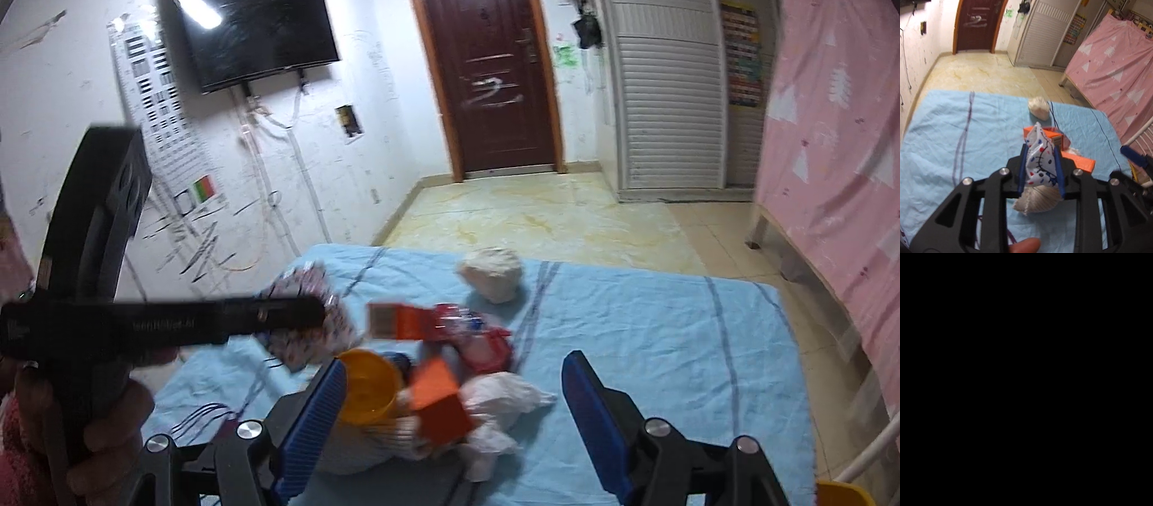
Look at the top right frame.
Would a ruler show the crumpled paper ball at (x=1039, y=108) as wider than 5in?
No.

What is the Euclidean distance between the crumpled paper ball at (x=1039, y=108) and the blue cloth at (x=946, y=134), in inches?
7.8in.

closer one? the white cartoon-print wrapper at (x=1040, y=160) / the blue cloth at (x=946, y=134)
The white cartoon-print wrapper.

